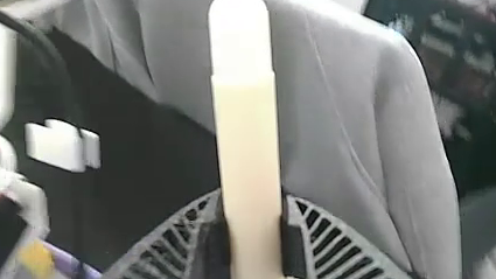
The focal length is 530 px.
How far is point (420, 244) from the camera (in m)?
0.492
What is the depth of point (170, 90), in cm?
61.2
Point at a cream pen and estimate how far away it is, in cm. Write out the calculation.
Location: (243, 100)
Opposite edges: (222, 200), (280, 195)
Apparent size = √((280 - 222)² + (200 - 195)²) = 58 px
Real size ≈ 1.3 cm
Depth = focal length · real size / apparent size = 530 · 1.3 / 58 = 11.9 cm
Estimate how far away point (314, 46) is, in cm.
45.9
